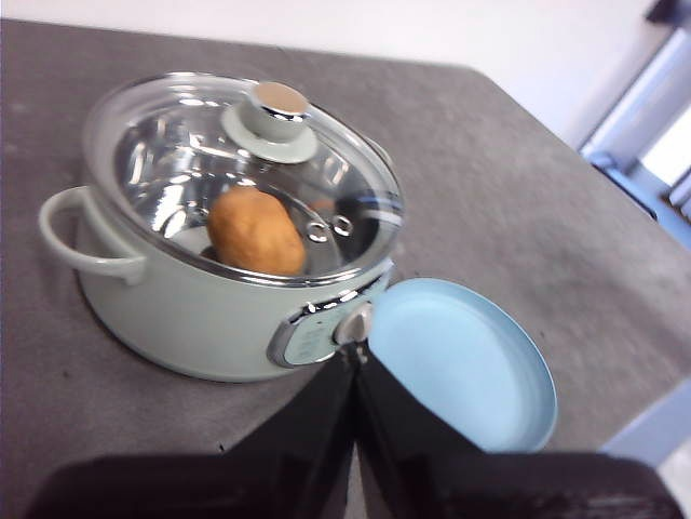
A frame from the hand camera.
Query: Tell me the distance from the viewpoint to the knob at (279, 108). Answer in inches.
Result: 13.1 in
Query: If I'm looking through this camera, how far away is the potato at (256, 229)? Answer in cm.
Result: 37.1 cm
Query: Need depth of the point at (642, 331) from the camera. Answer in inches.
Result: 25.8 in
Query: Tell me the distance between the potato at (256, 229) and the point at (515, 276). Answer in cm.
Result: 39.5 cm
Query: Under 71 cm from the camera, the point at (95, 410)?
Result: Yes
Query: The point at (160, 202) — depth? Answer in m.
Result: 0.416 m
